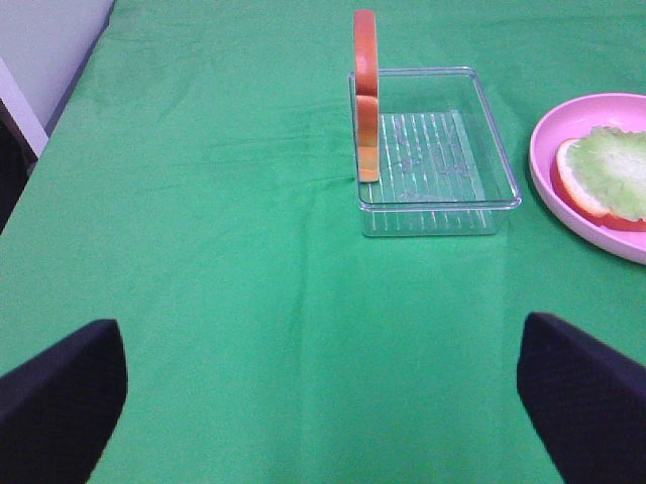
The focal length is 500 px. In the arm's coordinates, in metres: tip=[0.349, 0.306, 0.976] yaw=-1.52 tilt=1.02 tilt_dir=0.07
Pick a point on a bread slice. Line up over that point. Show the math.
Bread slice: pixel (598, 173)
Going straight down, the gripper lands: below the picture
Error right in the picture ≈ 0.247 m
Error up in the picture ≈ 0.257 m
Picture right, in the arm's axes = (cos(yaw), sin(yaw)) = (cos(-1.52), sin(-1.52)) = (0.051, -0.999)
Picture up, in the arm's axes = (-sin(yaw), cos(yaw)) = (0.999, 0.051)
Move = error right × picture right + error up × picture up = 0.247 × (0.051, -0.999) + 0.257 × (0.999, 0.051) = (0.269, -0.234) m
New position = tip + move = (0.349, 0.306) + (0.269, -0.234) = (0.618, 0.072) m
Length of the move = √(0.269² + (-0.234)²) = 0.357 m
Lined up before moving (within 0.02 m)? 0.357 ≥ 0.02, so no
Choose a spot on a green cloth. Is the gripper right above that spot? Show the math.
Green cloth: pixel (304, 350)
Going straight down, the gripper lands: below the picture
Error right in the picture ≈ -0.013 m
Error up in the picture ≈ 0.104 m
Picture right, in the arm's axes = (cos(yaw), sin(yaw)) = (cos(-1.52), sin(-1.52)) = (0.051, -0.999)
Picture up, in the arm's axes = (-sin(yaw), cos(yaw)) = (0.999, 0.051)
Move = error right × picture right + error up × picture up = -0.013 × (0.051, -0.999) + 0.104 × (0.999, 0.051) = (0.103, 0.018) m
New position = tip + move = (0.349, 0.306) + (0.103, 0.018) = (0.452, 0.324) m
Length of the move = √(0.103² + 0.018²) = 0.105 m
Lined up (within 0.02 m)? 0.105 ≥ 0.02, so no
